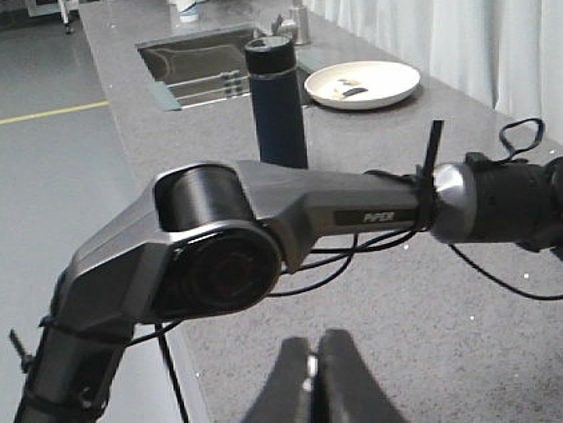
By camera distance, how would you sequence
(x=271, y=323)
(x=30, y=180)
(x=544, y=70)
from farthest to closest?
(x=30, y=180) > (x=544, y=70) > (x=271, y=323)

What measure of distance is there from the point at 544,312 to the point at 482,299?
65mm

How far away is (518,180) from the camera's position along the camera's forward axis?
17.12 inches

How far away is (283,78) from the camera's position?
0.87 meters

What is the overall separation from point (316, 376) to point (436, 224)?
365 millimetres

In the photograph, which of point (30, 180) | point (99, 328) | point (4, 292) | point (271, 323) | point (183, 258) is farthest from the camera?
point (30, 180)

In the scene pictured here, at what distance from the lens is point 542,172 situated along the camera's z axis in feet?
1.46

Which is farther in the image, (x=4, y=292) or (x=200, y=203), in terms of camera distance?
(x=4, y=292)

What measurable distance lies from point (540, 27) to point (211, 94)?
69.1 centimetres

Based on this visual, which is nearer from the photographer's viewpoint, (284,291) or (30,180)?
(284,291)

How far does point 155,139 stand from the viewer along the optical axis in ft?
3.95

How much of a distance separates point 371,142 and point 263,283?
76.3cm

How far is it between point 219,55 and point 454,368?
1.23m

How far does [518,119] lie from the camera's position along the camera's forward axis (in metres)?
1.11

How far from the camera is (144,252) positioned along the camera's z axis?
36.2cm

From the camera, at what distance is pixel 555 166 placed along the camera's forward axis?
17.52 inches

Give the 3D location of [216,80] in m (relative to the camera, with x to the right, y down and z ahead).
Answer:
(-0.146, -0.296, 1.491)

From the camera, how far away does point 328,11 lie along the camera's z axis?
1.88 metres

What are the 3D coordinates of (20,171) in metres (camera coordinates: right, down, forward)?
(-1.286, -0.198, 3.327)

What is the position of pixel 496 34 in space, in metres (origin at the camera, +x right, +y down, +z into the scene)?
(0.378, -0.311, 1.139)

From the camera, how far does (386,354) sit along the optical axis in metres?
0.65

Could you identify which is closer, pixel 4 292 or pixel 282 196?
pixel 282 196

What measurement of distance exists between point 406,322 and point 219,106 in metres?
0.77
